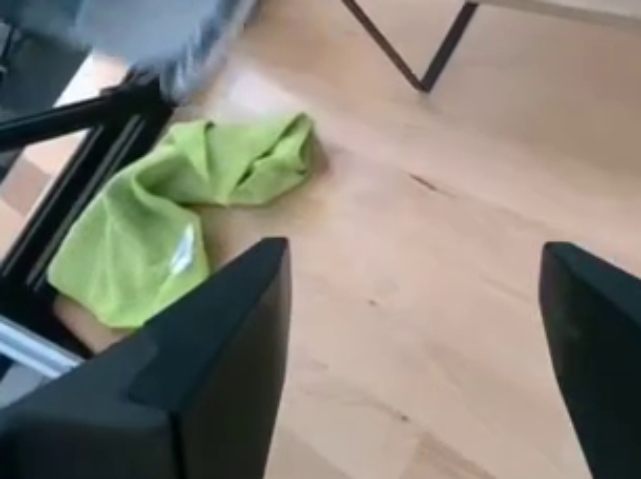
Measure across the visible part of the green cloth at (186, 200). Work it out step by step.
Real size ≈ 22.0 cm
Edge pixels: (84, 303), (267, 120)
Apparent size = √((267 − 84)² + (303 − 120)²) = 259 px
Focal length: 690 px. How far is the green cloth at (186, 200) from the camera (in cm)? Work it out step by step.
Depth = focal length × real size ÷ apparent size = 690 × 22.0 ÷ 259 = 58.6 cm
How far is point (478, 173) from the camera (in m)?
0.458
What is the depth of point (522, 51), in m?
0.486
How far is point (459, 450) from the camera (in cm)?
38.1
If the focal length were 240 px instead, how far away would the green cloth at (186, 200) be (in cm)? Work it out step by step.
Depth = focal length × real size ÷ apparent size = 240 × 22.0 ÷ 259 = 20.4 cm
